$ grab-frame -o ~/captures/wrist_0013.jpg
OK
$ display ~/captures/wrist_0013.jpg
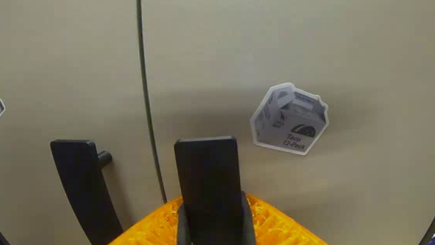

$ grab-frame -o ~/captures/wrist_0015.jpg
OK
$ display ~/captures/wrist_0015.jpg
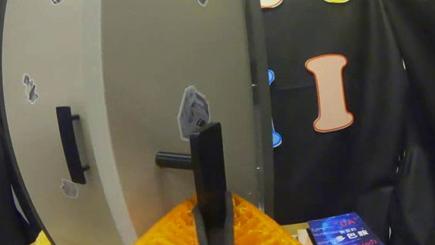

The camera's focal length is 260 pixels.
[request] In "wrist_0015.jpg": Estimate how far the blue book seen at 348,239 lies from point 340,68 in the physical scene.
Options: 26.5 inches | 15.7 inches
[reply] 26.5 inches
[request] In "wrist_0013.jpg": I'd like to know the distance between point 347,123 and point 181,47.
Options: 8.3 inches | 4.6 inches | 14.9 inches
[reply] 4.6 inches
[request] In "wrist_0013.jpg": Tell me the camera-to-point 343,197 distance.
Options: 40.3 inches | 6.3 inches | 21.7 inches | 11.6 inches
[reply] 6.3 inches
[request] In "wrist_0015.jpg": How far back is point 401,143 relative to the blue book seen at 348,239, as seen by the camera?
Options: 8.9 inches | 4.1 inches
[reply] 8.9 inches
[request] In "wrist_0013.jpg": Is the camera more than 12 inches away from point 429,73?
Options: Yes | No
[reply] No
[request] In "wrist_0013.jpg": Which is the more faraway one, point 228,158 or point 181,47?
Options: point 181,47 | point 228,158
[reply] point 181,47
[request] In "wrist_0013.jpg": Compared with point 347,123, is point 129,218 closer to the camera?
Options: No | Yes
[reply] No
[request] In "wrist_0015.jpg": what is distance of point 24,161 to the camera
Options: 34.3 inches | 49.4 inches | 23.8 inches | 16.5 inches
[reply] 16.5 inches
